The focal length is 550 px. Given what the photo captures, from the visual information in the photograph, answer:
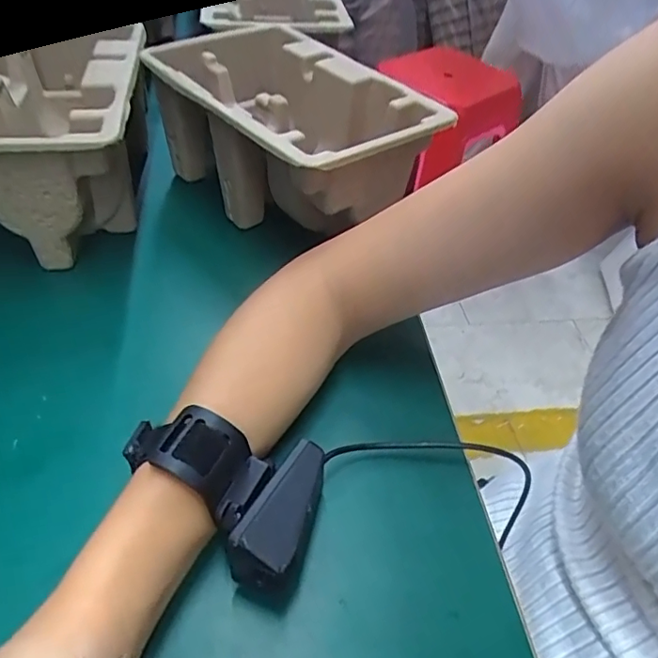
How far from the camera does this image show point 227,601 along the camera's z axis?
26.4cm

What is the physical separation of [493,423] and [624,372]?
1.030 meters

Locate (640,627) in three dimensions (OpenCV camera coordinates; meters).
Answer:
(0.164, 0.157, 0.289)

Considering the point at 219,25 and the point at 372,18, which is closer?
the point at 219,25

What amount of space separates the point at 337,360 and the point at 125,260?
0.735ft

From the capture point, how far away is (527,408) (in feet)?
4.101

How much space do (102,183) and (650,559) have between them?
0.379 meters

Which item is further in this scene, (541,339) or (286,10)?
(541,339)

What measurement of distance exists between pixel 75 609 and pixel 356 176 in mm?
289

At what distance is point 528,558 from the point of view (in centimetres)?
35.4

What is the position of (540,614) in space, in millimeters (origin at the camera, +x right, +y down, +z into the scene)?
(128, 172, 331)

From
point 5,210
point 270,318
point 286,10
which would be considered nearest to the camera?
point 270,318

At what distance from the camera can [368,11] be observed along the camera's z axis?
1367 millimetres

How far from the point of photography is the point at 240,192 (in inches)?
17.50

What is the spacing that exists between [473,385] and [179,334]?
2.855 ft

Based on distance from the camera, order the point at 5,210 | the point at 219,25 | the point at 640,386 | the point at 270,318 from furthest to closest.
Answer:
the point at 219,25
the point at 5,210
the point at 270,318
the point at 640,386

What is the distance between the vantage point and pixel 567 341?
4.252ft

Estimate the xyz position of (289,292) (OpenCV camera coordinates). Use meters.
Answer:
(-0.023, -0.022, 0.327)

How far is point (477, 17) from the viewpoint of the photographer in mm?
1556

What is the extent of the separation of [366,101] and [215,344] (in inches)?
9.77

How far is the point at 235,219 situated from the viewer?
0.461 metres

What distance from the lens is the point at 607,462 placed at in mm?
246

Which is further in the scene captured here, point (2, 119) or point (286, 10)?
point (286, 10)
